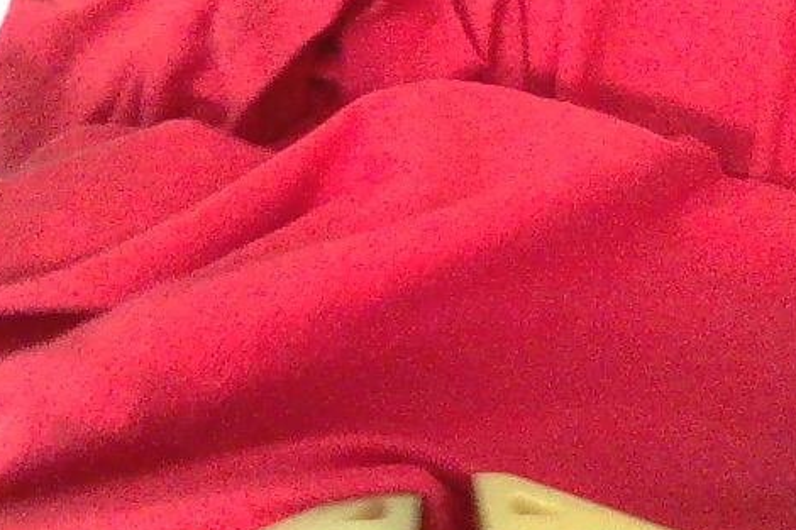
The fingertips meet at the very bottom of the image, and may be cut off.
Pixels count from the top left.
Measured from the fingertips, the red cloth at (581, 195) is 7.4 centimetres away.
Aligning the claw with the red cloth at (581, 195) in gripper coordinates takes 2.9 centimetres to the right and 2.3 centimetres up.
